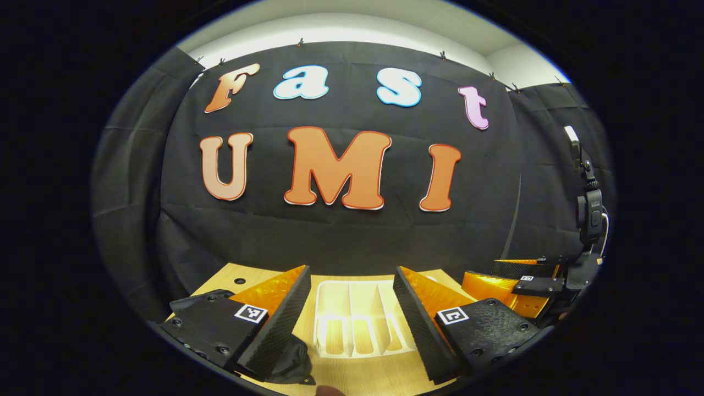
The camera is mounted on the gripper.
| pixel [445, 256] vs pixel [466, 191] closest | pixel [466, 191] |
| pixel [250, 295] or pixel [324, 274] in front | pixel [250, 295] |
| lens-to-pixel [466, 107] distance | 47.4 cm |
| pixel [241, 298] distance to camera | 7.2 cm |
